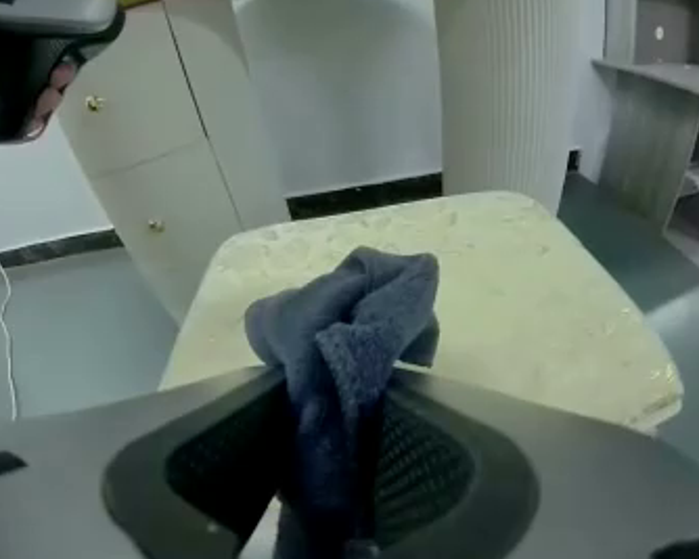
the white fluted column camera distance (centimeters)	42.0
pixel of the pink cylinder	no pink cylinder in this image
